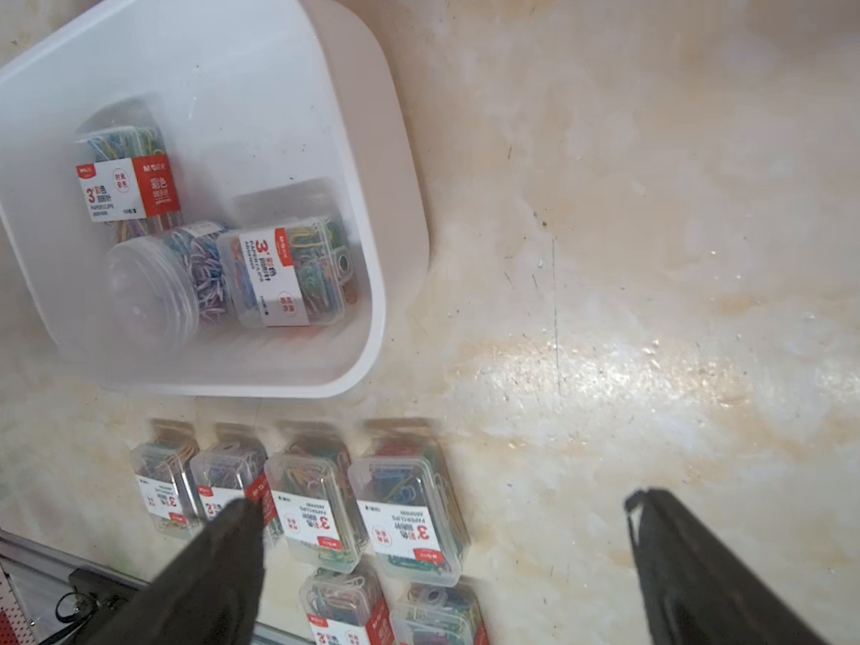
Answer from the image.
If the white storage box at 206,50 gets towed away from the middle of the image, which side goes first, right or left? Left
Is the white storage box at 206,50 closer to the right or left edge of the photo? Left
